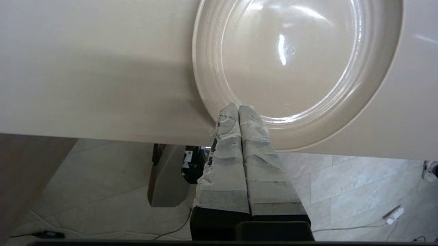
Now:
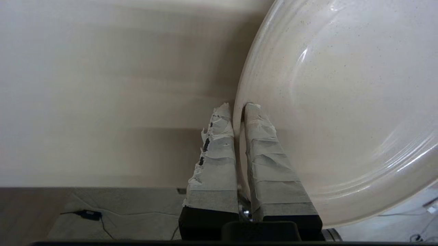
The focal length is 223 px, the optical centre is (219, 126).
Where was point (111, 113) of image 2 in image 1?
[101, 68]
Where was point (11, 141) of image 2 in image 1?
[17, 87]
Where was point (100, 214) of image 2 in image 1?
[62, 235]
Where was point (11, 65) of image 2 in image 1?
[29, 23]
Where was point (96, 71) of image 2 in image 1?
[93, 34]
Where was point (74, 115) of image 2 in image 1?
[72, 68]
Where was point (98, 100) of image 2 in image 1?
[92, 57]
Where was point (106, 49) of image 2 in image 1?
[103, 18]
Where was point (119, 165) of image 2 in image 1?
[103, 115]
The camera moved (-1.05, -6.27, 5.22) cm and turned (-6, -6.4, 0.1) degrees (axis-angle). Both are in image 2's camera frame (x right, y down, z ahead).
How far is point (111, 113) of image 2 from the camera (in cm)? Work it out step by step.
In image 1: (101, 68)
Lens distortion: small
Corrected for the turn = (101, 68) rotated by (6, 6.4, -0.1) degrees = (128, 46)
Parallax in y = 46 - 113 = -67 px
Pixels from centre = 46 - 126 = -80 px
Depth = (focal length * move down - pixels from centre * move ahead) / parallax = (223 * (-6.27) - (-80) * 5.22) / (-67) = (-1398.21 - (-417.6)) / (-67) = -980.61 / (-67) = 14.6 cm
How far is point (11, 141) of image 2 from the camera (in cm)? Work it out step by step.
In image 1: (17, 87)
Lens distortion: small
Corrected for the turn = (17, 87) rotated by (6, 6.4, -0.1) degrees = (54, 67)
Parallax in y = 67 - 141 = -74 px
Pixels from centre = 67 - 126 = -59 px
Depth = (focal length * move down - pixels from centre * move ahead) / parallax = (223 * (-6.27) - (-59) * 5.22) / (-74) = (-1398.21 - (-307.98)) / (-74) = -1090.23 / (-74) = 14.7 cm
